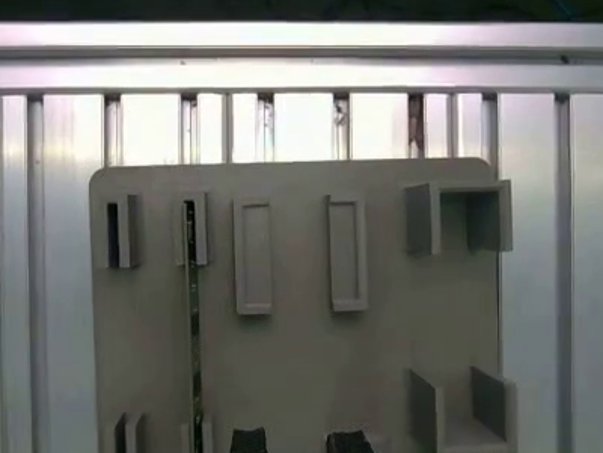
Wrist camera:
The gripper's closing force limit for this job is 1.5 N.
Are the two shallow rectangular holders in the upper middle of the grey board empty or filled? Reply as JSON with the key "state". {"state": "empty"}
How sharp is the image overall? Somewhat soft and low resolution
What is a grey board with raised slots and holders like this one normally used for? It is normally used to hold parts in set positions during assembly or handling.
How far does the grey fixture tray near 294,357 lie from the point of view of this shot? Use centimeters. The depth of the grey fixture tray near 294,357 is 30.4 centimeters.
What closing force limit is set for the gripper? 1.5 N
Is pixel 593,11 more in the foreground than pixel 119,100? no
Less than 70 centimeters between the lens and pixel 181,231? yes
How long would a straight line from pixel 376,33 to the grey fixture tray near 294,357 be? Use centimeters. A straight line from pixel 376,33 to the grey fixture tray near 294,357 would be 17.3 centimeters long.
